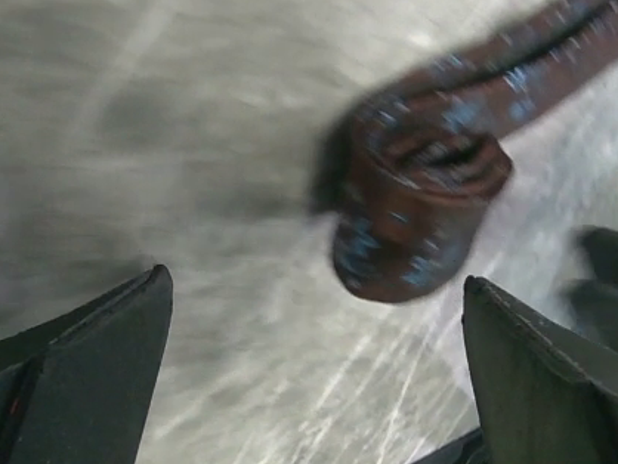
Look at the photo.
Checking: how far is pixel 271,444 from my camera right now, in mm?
It's about 248 millimetres away.
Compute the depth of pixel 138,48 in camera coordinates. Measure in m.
Around 0.126 metres.
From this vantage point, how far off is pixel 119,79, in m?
Maybe 0.126 metres.
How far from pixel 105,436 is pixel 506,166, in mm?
The distance is about 136 millimetres.
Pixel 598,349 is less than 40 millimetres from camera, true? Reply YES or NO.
NO
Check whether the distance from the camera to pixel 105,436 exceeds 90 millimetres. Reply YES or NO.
YES
